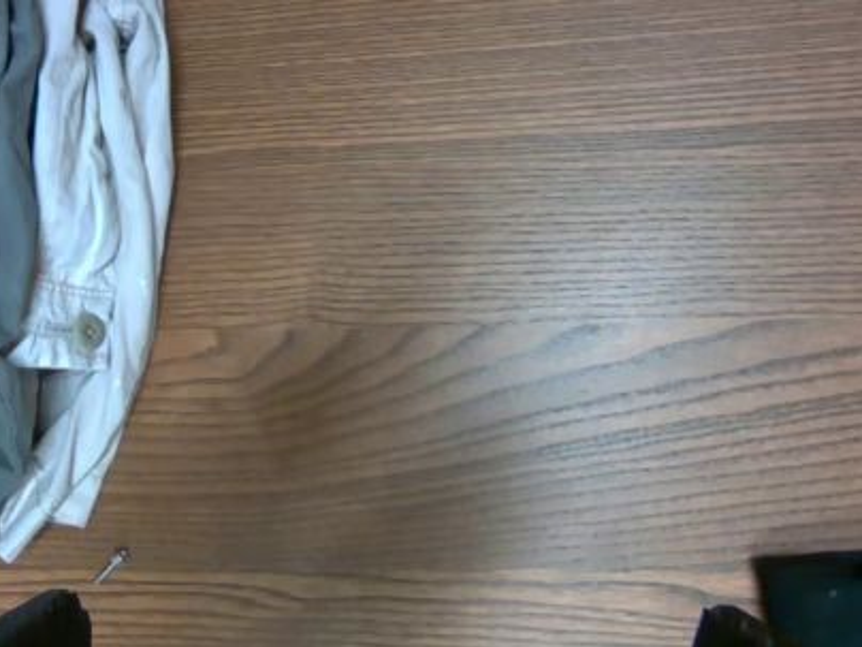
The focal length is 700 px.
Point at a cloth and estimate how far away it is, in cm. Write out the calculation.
Pixel: (101, 124)
Opposite edges: (37, 276), (153, 286)
Size in pixels = sqrt((153 - 37)^2 + (286 - 276)^2) = 116 px
Real size: about 5.0 cm
Distance = focal length * real size / size in pixels = 700 * 5.0 / 116 = 30.2 cm
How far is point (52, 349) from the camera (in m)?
0.307
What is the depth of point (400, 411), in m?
0.339
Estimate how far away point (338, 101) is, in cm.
34.0
